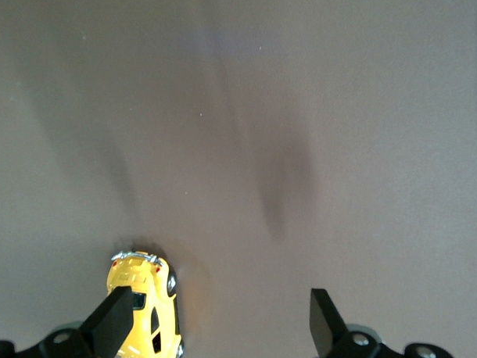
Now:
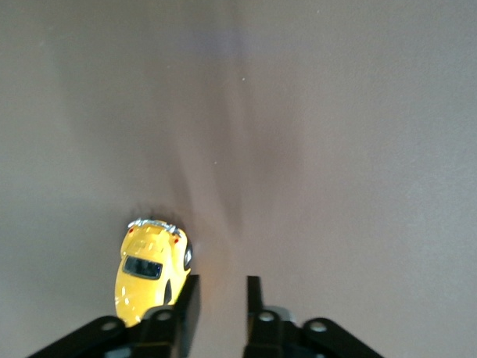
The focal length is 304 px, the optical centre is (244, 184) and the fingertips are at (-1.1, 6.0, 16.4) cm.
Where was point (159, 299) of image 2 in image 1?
[146, 327]
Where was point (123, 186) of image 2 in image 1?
[103, 222]
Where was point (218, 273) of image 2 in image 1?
[203, 295]
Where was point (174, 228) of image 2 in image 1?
[155, 258]
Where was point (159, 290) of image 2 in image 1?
[145, 318]
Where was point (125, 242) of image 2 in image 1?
[110, 275]
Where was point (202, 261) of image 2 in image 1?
[186, 286]
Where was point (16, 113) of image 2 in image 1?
out of view
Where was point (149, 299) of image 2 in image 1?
[137, 329]
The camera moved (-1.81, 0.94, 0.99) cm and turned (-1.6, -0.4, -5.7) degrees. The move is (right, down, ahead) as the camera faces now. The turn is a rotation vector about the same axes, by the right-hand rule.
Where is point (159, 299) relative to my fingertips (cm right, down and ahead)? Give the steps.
In image 1: (146, 327)
Lens distortion: small
Without the rotation = (146, 327) rotated by (1.6, 0.4, 5.7) degrees = (136, 306)
Parallax in x = 136 - 159 = -23 px
Pixels from centre = 136 - 244 = -108 px
Depth = (focal length * move right - pixels from centre * move ahead) / parallax = (304 * (-1.81) - (-108) * 0.99) / (-23) = (-550.24 - (-106.92)) / (-23) = -443.32 / (-23) = 19.3 cm
Right of the camera = (x - centre x) * depth / focal length = (159 - 244) * 19.3 / 304 = -5.4 cm
Down from the camera = (y - centre y) * depth / focal length = (299 - 184) * 19.3 / 304 = 7.3 cm
Offset = (right, down, depth) - fingertips = (-5.4, 7.3, 19.3) - (-1.1, 6.0, 16.4) = (-4.3, 1.3, 2.9) cm
Is that point where the fingertips would close? no
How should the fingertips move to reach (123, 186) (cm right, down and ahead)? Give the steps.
In image 1: (103, 222)
Lens distortion: small
Without the rotation = (103, 222) rotated by (1.6, 0.4, 5.7) degrees = (103, 199)
Parallax in x = 103 - 123 = -20 px
Pixels from centre = 103 - 244 = -141 px
Depth = (focal length * move right - pixels from centre * move ahead) / parallax = (304 * (-1.81) - (-141) * 0.99) / (-20) = (-550.24 - (-139.59)) / (-20) = -410.65 / (-20) = 20.5 cm
Right of the camera = (x - centre x) * depth / focal length = (123 - 244) * 20.5 / 304 = -8.2 cm
Down from the camera = (y - centre y) * depth / focal length = (186 - 184) * 20.5 / 304 = 0.1 cm
Offset = (right, down, depth) - fingertips = (-8.2, 0.1, 20.5) - (-1.1, 6.0, 16.4) = (-7.1, -5.9, 4.1) cm
Is that point where the fingertips would close? no
